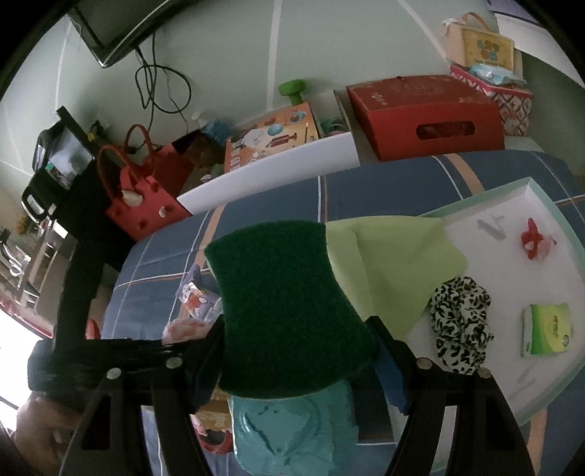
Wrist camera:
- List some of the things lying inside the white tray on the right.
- black-and-white patterned item, small red object, green-and-yellow item
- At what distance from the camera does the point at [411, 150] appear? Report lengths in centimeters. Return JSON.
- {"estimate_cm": 36.4}
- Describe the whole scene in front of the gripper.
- A dark blue striped cover is spread out beneath a cluttered collection of objects, including a large dark green item near the gripper, a teal container and a white tray. Behind them are a red bag, a red box and other items against a pale wall.
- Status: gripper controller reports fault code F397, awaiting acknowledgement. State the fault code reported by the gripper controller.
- F397
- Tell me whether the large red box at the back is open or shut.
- The red box is shut.
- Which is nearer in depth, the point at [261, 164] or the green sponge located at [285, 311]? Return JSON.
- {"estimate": "green sponge located at [285, 311]"}
